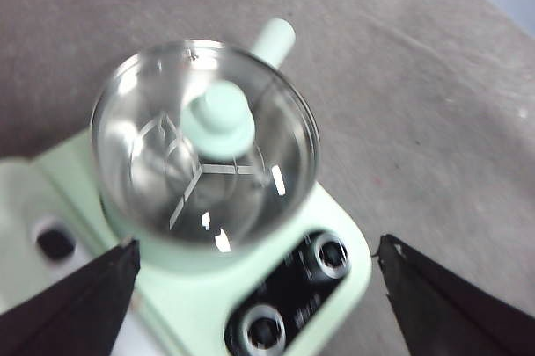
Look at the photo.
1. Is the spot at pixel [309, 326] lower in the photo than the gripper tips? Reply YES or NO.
YES
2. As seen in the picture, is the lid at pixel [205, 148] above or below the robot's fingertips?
above
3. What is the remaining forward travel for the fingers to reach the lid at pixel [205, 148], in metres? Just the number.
0.129
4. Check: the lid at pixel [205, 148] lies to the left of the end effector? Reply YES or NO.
YES
